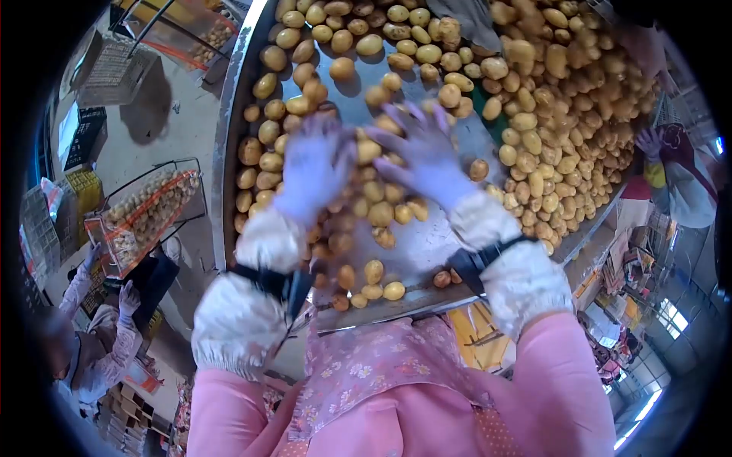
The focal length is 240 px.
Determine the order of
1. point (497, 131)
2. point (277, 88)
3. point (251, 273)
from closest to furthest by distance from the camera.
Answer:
point (251, 273)
point (277, 88)
point (497, 131)

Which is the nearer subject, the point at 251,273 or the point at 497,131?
the point at 251,273

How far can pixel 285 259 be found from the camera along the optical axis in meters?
0.275

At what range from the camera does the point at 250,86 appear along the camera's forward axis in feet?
0.904

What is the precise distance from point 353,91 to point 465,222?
27.9 cm

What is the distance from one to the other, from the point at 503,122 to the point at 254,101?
480 millimetres

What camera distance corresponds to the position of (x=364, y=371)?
0.227 meters

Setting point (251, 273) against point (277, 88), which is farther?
point (277, 88)

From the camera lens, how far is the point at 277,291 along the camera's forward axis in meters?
0.272

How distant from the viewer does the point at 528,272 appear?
0.255 m

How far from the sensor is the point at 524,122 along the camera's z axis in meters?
0.331

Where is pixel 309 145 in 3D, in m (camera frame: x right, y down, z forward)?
(-0.092, -0.133, 0.294)

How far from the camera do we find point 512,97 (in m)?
0.330

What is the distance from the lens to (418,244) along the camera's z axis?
495 millimetres

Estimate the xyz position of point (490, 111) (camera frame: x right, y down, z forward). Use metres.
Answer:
(0.213, -0.243, 0.349)

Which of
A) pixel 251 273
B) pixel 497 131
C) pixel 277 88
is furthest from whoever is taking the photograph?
pixel 497 131

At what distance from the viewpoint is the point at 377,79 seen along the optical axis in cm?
32.6

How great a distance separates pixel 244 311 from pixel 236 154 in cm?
25.9

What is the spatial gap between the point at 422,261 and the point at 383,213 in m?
0.169

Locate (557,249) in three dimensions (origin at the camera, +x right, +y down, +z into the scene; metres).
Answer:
(0.526, 0.023, 0.530)

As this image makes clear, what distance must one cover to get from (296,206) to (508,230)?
0.947ft

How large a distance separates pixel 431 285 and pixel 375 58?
0.508m
